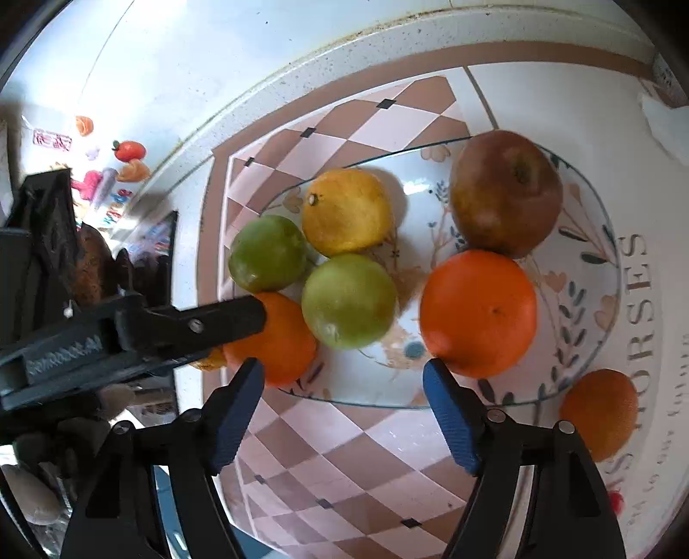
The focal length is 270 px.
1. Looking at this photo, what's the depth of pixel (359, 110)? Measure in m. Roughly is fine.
The depth is 0.21 m.
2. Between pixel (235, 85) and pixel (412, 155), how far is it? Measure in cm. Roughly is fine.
approx 23 cm
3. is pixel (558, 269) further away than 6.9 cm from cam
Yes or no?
yes
